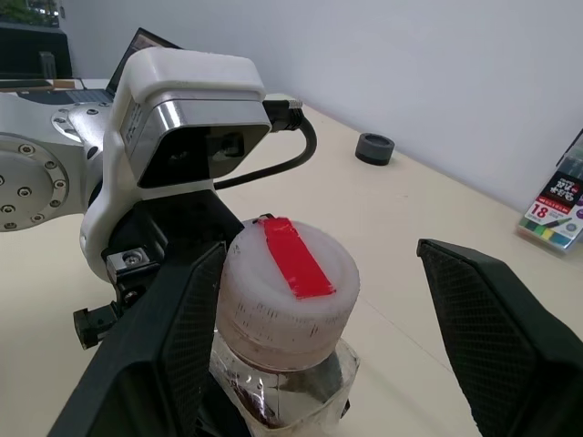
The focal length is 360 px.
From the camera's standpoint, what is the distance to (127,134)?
0.125 metres

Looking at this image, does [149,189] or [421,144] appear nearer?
[149,189]

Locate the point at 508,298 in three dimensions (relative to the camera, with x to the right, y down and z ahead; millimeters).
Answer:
(42, 15, 68)

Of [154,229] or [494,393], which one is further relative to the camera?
[154,229]

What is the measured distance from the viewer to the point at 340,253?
0.119 metres

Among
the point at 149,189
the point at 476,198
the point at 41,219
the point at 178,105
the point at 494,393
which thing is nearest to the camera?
the point at 494,393

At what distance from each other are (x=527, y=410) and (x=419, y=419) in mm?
226

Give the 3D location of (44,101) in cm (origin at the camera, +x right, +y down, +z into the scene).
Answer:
(-12.8, -6.2, 18.8)

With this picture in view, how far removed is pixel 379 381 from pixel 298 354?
0.197 metres

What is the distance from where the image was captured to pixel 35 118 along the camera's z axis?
176 mm

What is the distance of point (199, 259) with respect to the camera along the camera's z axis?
0.272ft

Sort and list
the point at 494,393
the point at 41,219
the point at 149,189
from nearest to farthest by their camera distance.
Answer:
the point at 494,393 → the point at 149,189 → the point at 41,219

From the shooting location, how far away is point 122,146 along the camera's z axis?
13.0cm

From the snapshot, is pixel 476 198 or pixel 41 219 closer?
pixel 41 219

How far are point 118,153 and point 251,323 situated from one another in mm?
80

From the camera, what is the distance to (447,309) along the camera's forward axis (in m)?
0.087

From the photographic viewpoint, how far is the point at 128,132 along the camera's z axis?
0.123 m

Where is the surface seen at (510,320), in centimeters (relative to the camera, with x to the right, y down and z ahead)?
(4.0, 1.8, 6.4)

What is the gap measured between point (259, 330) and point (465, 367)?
53mm

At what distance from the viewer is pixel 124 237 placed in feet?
0.508

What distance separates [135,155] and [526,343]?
4.79 inches

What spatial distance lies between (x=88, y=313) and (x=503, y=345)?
157 mm

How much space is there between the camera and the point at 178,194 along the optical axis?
0.518 feet
